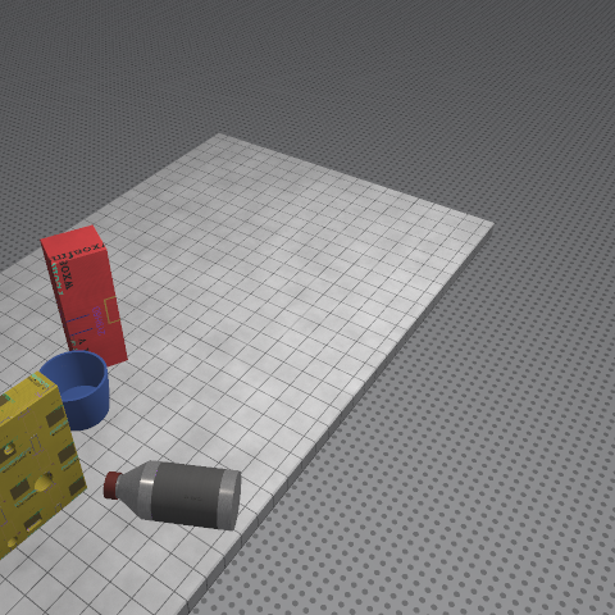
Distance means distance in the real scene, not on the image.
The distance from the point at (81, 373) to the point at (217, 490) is 0.282 meters.
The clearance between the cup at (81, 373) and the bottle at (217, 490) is 0.099 meters.
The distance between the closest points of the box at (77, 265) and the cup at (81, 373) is 0.014 meters.
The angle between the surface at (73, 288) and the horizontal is 90 degrees.
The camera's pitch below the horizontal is 41 degrees.
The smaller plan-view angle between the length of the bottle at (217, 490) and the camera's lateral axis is 6 degrees.
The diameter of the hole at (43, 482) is 0.023 meters.
